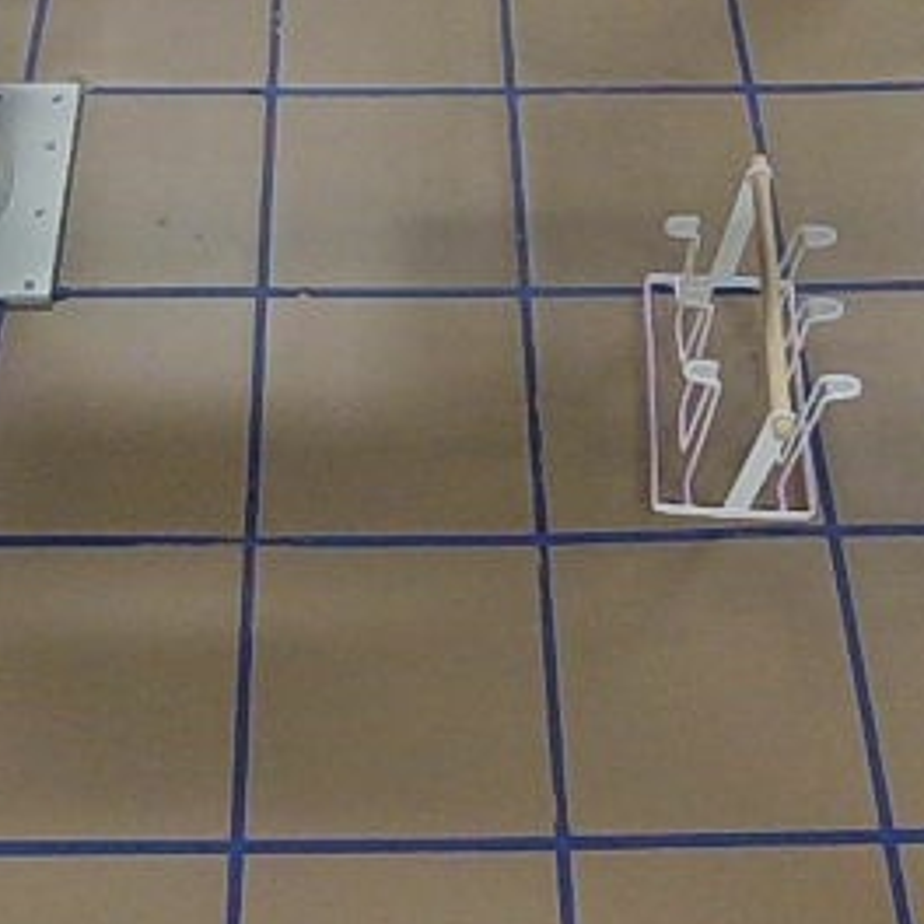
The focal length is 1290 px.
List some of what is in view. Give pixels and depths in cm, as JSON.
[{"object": "white wire cup rack", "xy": [733, 404], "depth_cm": 111.8}]
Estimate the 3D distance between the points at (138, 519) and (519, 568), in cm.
31.7
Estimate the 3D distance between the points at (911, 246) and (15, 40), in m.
0.909
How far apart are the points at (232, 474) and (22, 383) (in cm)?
21.0
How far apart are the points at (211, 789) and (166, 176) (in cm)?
57.9
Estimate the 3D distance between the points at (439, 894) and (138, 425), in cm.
45.4
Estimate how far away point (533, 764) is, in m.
0.971
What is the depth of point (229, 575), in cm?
104.5
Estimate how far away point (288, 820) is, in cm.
95.3
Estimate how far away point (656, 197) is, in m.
1.229
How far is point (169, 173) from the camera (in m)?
1.252
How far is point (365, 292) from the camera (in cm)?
117.9
